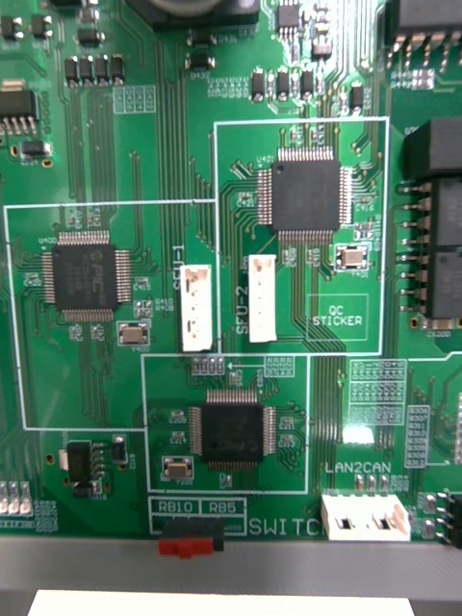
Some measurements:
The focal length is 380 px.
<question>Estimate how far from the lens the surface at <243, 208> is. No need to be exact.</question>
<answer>About 6 centimeters.</answer>
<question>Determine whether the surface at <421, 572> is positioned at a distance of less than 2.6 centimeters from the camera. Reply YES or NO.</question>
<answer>NO.</answer>
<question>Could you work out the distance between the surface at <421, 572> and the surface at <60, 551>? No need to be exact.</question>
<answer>About 6 centimeters.</answer>
